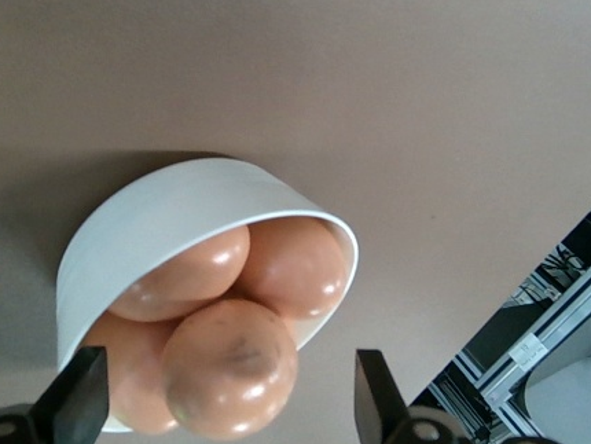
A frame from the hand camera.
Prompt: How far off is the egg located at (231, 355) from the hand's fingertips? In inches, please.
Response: 0.2 in

